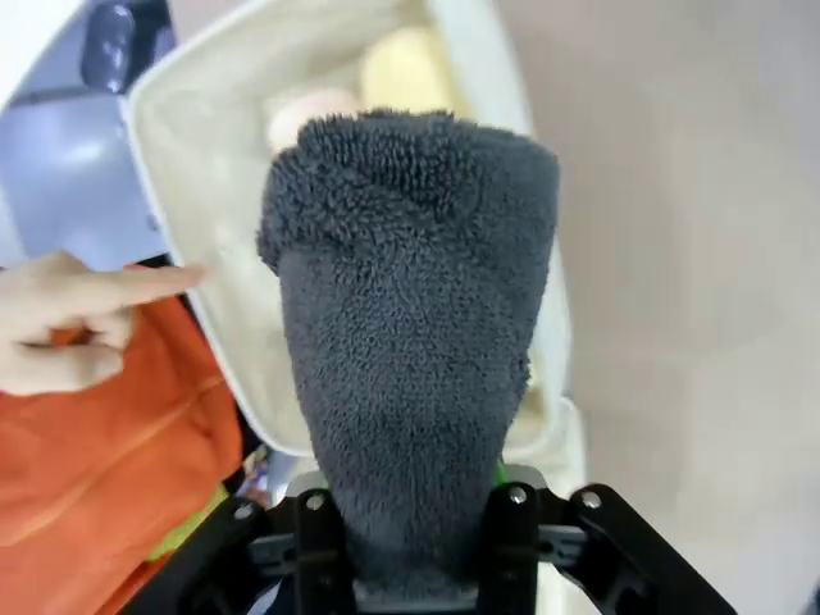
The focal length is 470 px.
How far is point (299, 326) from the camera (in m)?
0.09
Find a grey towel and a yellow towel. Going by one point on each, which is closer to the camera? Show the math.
Grey towel: at (411, 335), depth ≈ 8.7 cm
Yellow towel: at (402, 71), depth ≈ 23.7 cm
Compare the depths: 8.7 < 23.7
Closer: grey towel
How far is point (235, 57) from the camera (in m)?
0.24
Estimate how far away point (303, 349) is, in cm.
9.5
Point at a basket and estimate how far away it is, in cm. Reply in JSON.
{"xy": [242, 345], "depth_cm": 33.4}
